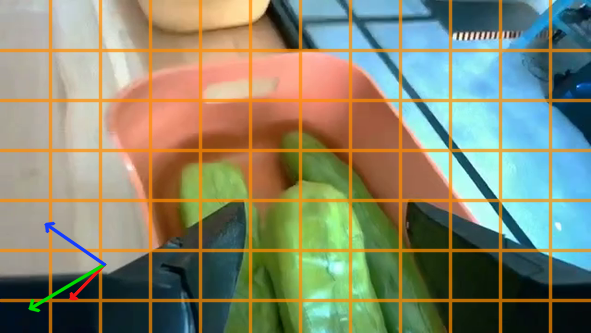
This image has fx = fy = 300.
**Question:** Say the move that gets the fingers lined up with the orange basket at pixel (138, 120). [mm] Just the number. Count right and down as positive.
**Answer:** [-87, -25]

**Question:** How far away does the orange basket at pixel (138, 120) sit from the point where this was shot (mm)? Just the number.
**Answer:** 146

